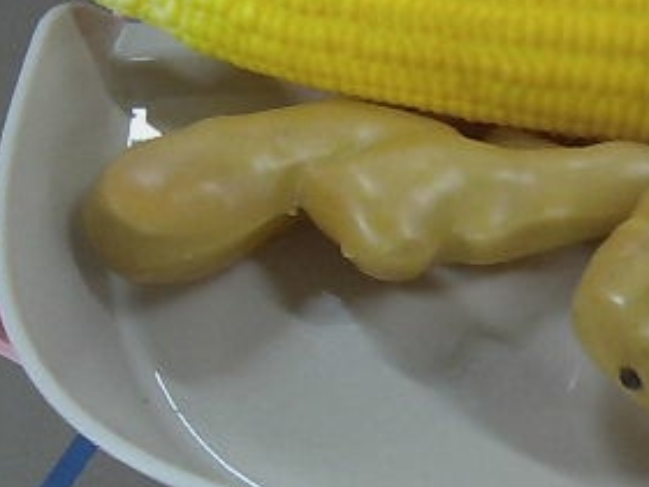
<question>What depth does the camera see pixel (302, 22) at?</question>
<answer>about 8.9 inches</answer>
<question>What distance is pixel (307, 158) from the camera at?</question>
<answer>about 8.8 inches</answer>
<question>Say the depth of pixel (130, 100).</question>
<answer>about 9.9 inches</answer>
